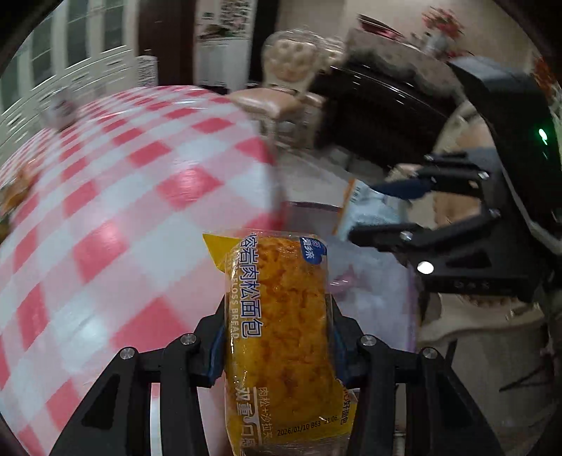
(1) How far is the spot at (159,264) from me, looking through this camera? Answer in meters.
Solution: 0.148 meters from the camera.
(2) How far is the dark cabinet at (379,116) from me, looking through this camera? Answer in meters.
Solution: 1.309 meters from the camera.
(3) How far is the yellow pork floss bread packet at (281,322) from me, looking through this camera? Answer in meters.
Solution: 0.088 meters from the camera.
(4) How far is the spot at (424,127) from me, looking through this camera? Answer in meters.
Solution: 1.126 meters from the camera.
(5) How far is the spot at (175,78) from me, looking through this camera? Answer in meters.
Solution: 2.353 meters from the camera.
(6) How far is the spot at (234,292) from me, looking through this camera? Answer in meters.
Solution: 0.095 meters from the camera.
